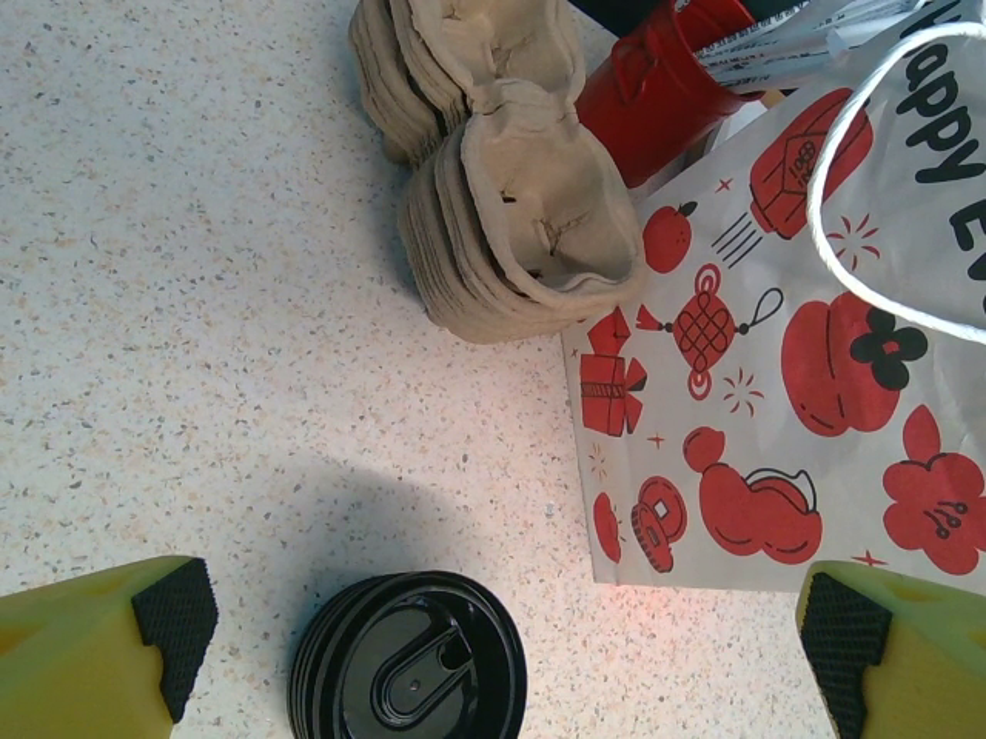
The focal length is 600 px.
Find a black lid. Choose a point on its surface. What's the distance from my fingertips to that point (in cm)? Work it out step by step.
Where the fingertips would meet: pixel (501, 588), depth ≈ 9.3 cm
Black lid: pixel (412, 655), depth ≈ 24.8 cm
Ahead = object depth − fingertip depth = 24.8 − 9.3 = 15.5 cm
Right of the fingertips ≈ -3.5 cm
Down from the fingertips ≈ 8.5 cm
Straight-line distance = √(ahead² + right² + down²) = √(15.5² + (-3.5)² + 8.5²) = 18.0 cm
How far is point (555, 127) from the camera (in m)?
0.319
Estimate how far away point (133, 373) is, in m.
0.273
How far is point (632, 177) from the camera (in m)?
0.466
